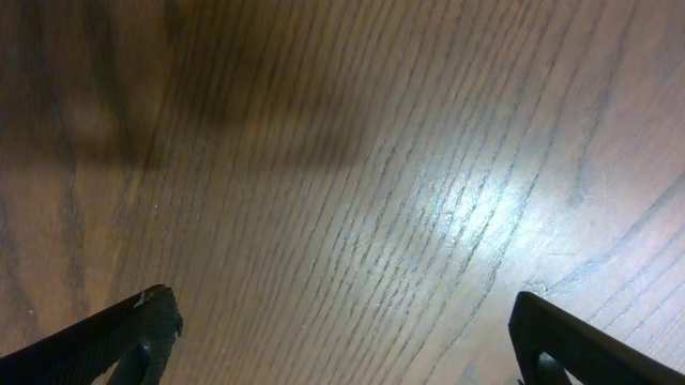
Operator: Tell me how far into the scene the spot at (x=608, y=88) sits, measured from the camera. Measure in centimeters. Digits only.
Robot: 14
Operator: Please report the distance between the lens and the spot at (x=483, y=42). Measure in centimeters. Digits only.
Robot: 13
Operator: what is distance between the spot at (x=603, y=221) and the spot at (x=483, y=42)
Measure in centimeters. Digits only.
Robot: 11
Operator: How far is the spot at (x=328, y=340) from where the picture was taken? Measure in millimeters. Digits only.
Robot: 170
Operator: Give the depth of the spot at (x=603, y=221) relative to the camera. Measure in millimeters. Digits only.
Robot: 162
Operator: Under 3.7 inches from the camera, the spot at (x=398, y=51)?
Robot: No.
